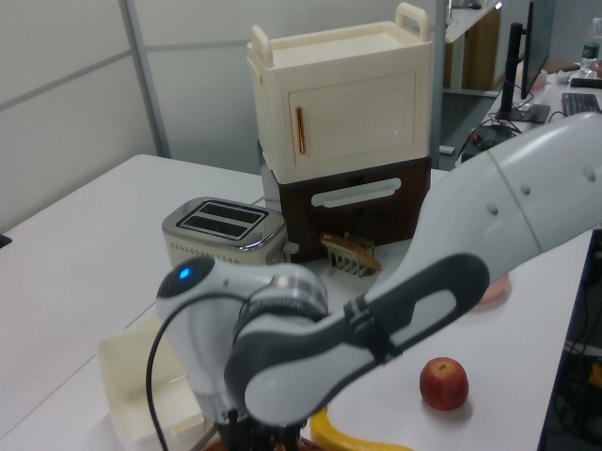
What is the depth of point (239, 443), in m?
0.67
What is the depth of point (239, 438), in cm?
66.2
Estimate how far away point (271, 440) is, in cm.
70.9
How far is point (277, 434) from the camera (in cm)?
71.6
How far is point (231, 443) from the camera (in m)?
0.67
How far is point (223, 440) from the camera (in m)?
0.68
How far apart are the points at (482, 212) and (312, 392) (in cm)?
21.7
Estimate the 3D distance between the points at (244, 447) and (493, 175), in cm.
41.8
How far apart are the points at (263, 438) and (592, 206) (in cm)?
43.5
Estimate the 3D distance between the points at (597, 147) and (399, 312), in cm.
21.7
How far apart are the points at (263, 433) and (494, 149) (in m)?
0.41
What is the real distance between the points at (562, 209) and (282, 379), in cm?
28.1
